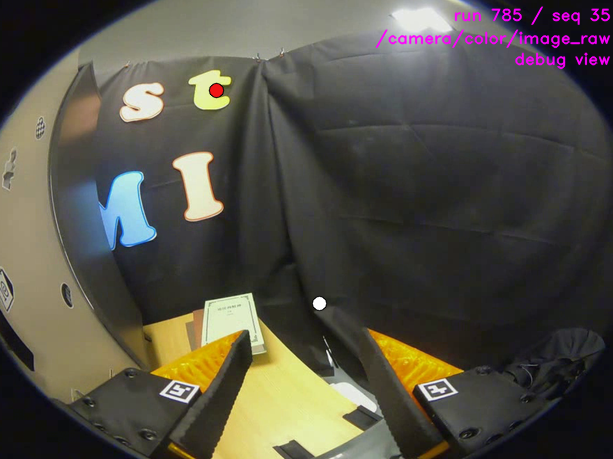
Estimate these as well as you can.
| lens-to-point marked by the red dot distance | 0.79 m |
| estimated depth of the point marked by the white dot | 0.91 m |
